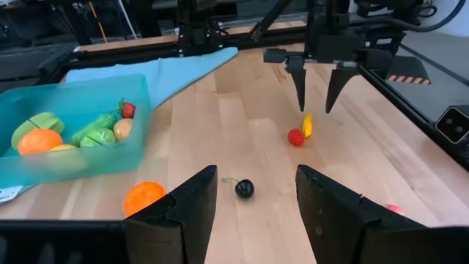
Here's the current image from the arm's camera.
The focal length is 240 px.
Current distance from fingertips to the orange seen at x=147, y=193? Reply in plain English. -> It's 21.4 centimeters.
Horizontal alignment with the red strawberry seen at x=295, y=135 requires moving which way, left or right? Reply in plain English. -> Should be right.
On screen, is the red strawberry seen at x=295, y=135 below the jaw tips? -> No.
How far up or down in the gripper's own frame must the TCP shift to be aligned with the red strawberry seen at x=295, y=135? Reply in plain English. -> It's 7.3 centimeters down.
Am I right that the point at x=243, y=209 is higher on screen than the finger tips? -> No.
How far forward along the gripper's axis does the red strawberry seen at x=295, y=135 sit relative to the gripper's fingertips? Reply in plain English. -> 25.2 centimeters ahead.
